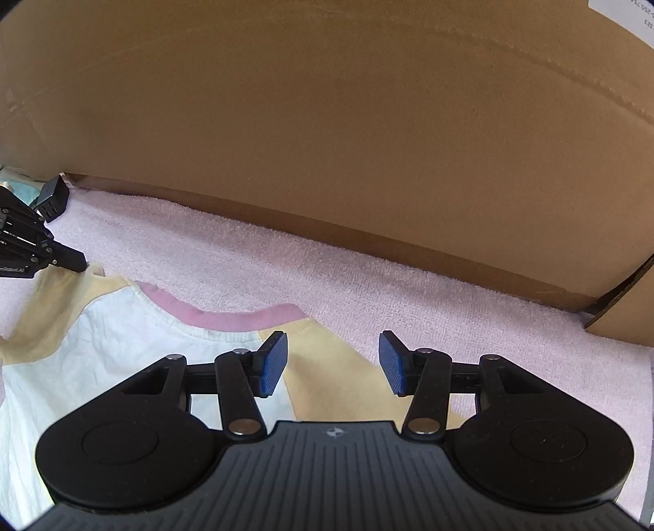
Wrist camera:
Judging by eye, the surface at [334, 416] is 6.3 in from the camera.
Judging by eye, the surface at [140, 409] is 2.1 in from the camera.
Judging by eye, the surface at [295, 189] is 8.0 in from the camera.
